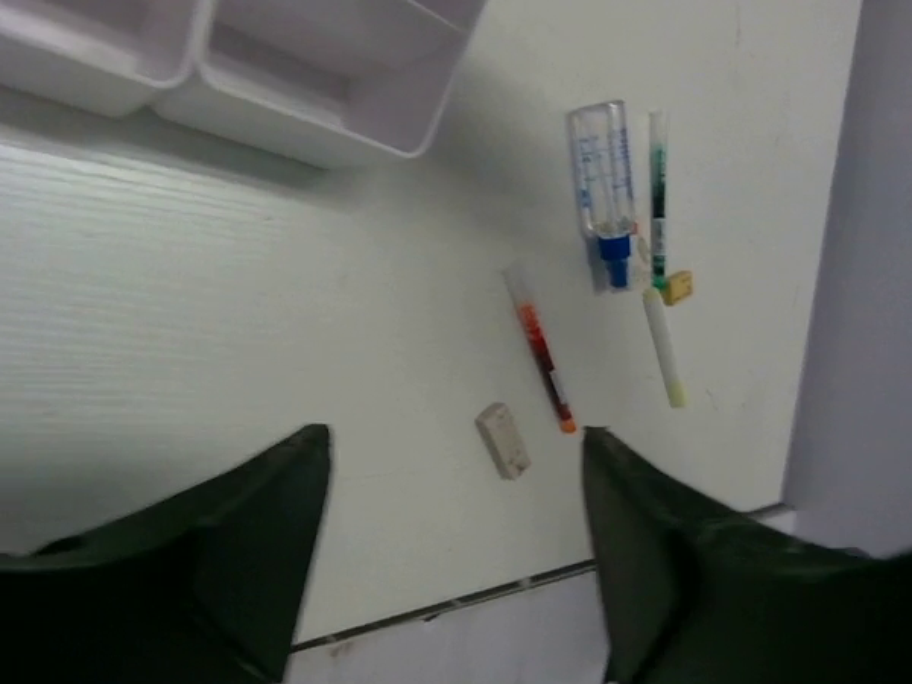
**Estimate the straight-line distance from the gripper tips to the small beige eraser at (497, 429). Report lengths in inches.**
Approximately 9.6 inches

